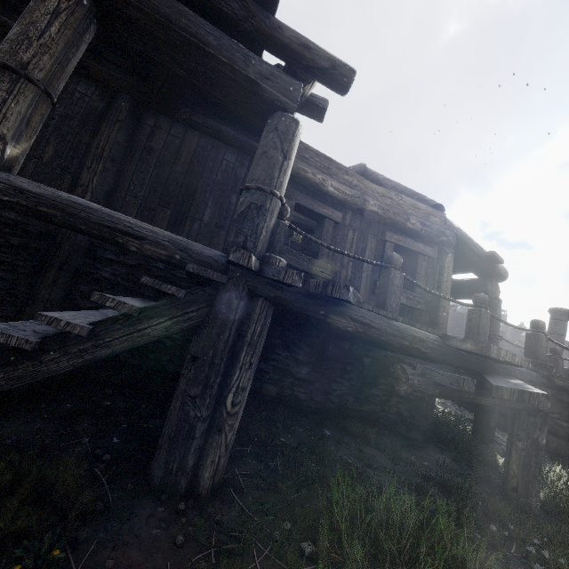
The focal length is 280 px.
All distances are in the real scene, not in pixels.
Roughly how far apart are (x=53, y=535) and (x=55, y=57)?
3637 millimetres

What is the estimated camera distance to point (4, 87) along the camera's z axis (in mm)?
2264

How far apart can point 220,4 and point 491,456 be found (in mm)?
7999

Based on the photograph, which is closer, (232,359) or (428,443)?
(232,359)

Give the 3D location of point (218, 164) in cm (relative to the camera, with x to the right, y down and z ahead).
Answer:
(-119, -215, 512)

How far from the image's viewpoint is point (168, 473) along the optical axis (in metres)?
2.38

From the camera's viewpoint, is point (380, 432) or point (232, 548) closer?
point (232, 548)

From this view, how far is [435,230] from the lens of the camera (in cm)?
655

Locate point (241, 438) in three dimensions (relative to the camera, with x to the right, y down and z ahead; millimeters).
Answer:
(-538, 1926, 3553)

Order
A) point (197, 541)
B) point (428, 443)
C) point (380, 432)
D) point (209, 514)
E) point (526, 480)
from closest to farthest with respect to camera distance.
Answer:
1. point (197, 541)
2. point (209, 514)
3. point (526, 480)
4. point (380, 432)
5. point (428, 443)

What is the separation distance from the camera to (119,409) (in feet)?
10.9

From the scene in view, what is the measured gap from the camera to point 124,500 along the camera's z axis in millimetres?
2215

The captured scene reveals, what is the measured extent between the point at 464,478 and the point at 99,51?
8.73m

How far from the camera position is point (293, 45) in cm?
311

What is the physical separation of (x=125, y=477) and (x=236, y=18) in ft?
15.0

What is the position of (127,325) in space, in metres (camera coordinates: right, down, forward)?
(-1.34, 0.35, 2.43)

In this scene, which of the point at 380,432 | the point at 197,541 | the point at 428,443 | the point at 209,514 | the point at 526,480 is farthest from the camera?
the point at 428,443

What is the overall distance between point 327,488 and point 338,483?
0.22 m

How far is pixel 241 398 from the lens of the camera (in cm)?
268

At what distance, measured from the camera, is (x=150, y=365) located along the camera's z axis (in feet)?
14.5

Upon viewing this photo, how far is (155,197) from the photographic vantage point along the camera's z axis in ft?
15.4

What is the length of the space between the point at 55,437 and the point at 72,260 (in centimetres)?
250

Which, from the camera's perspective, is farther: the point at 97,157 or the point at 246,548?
the point at 97,157
